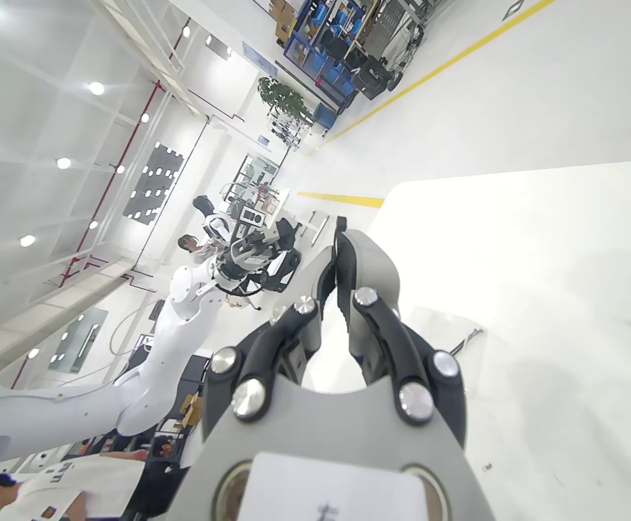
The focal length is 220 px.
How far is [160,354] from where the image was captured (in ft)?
1.46

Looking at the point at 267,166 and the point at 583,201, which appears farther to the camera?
the point at 267,166

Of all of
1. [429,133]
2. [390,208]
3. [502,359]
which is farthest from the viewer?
[429,133]

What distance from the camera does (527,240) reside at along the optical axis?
31.1 centimetres

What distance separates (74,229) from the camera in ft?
18.46

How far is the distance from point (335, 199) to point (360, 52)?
7.749 feet

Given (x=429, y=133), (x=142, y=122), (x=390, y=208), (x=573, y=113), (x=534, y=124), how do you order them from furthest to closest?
(x=142, y=122), (x=429, y=133), (x=534, y=124), (x=573, y=113), (x=390, y=208)

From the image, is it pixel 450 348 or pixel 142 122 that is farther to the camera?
pixel 142 122

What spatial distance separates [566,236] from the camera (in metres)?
0.28

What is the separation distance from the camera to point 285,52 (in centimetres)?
456.1

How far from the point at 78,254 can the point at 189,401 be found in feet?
17.20

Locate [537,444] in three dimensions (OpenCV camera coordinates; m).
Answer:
(0.206, 0.204, 0.222)

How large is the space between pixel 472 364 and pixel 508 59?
2089 millimetres

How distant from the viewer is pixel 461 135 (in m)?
1.55

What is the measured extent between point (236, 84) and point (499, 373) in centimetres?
866.6

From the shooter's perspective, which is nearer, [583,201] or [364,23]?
[583,201]

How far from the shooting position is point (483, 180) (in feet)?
1.36

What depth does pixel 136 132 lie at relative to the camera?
6.22 metres

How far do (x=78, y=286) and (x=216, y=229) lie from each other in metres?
5.75

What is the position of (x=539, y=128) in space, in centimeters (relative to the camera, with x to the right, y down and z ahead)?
(102.6, -57.8, 110.2)

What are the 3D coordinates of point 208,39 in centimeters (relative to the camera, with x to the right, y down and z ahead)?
(-355.4, -577.5, 620.2)

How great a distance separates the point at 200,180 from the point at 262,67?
3.65m

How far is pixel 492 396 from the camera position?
0.27 meters
